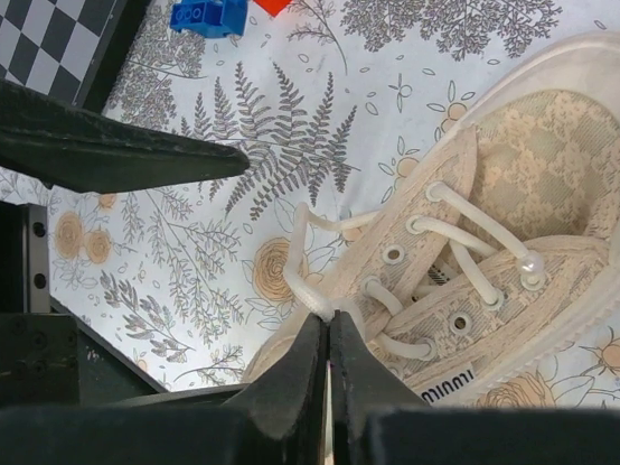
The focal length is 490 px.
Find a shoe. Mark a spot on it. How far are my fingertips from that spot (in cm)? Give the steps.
Where the fingertips would meet: at (329, 322), depth ≈ 14.9 cm
Shoe: at (580, 176), depth ≈ 18.1 cm
Forward = object depth - fingertip depth = 18.1 - 14.9 = 3.2 cm
Right of the fingertips ≈ 9.4 cm
Down from the fingertips ≈ -5.1 cm
Straight-line distance = √(forward² + right² + down²) = √(3.2² + 9.4² + (-5.1)²) = 11.2 cm
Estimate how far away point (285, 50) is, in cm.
30.0
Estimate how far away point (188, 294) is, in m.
0.331
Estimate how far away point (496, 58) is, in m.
0.237
